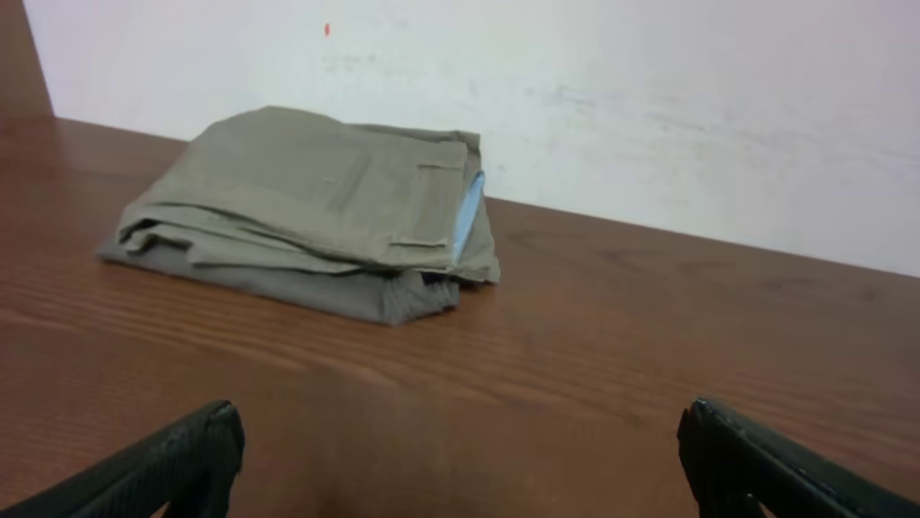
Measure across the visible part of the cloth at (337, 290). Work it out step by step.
True span ~ 25.7 cm
Edges: (141, 268), (455, 304)
Span in the image = sqrt((455 - 141)**2 + (304 - 268)**2) = 316 px
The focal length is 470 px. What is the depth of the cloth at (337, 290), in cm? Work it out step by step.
Depth = focal length * true span / span in the image = 470 * 25.7 / 316 = 38.2 cm
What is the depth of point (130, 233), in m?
0.36
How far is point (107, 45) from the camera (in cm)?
55.1
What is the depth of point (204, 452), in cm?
8.2
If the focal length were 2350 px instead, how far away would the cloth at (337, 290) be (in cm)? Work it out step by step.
Depth = focal length * true span / span in the image = 2350 * 25.7 / 316 = 191.1 cm
